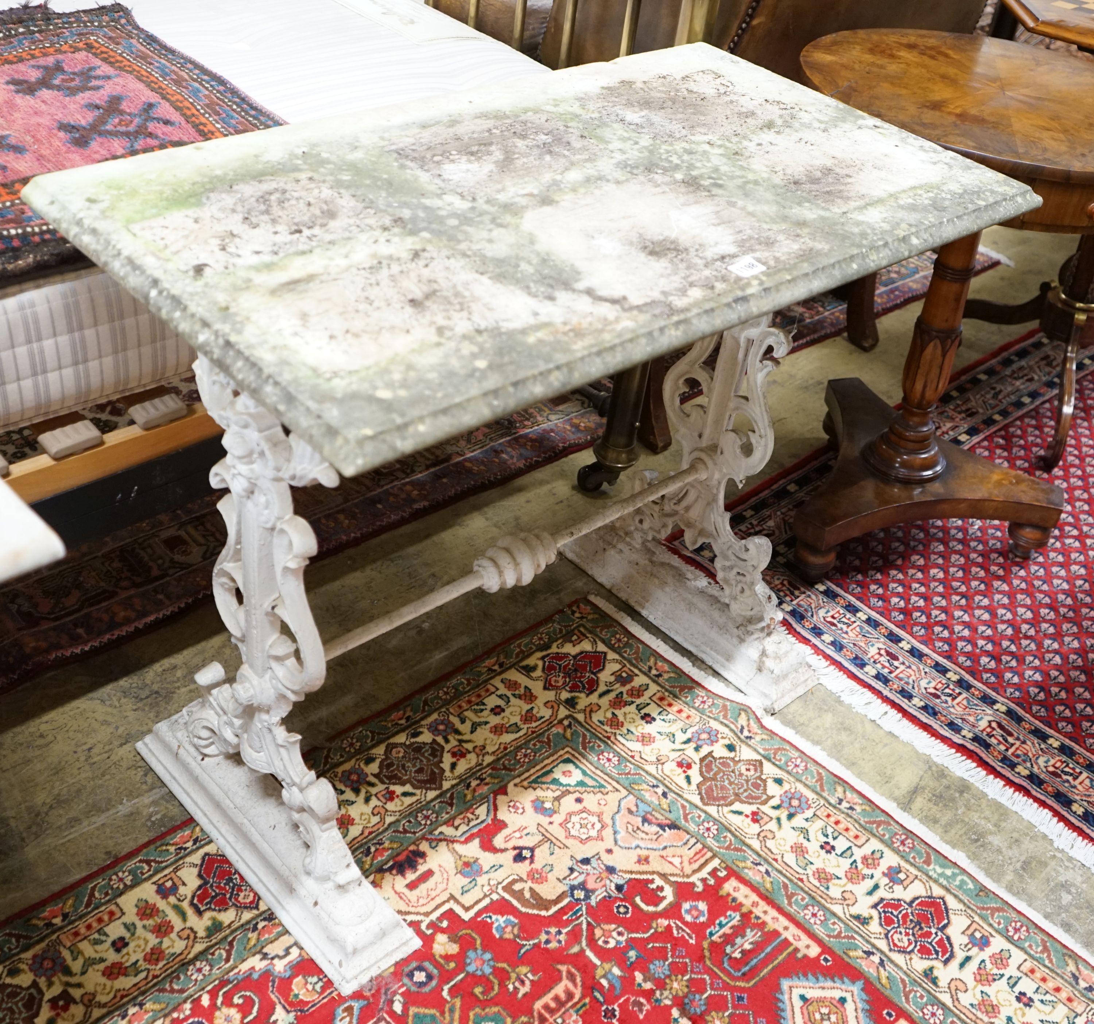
> who is bigger, the marble table top at (507, 235) or the decorative acanthus scroll casting at (266, 615)?
my pick is the marble table top
> From where this photo was taken, how far away is the marble table top at (507, 235)?
Around 2.01 metres.
> Which one is farther, camera-wise: the decorative acanthus scroll casting at (266, 615) or the wooden table foot at (910, 500)?
the wooden table foot
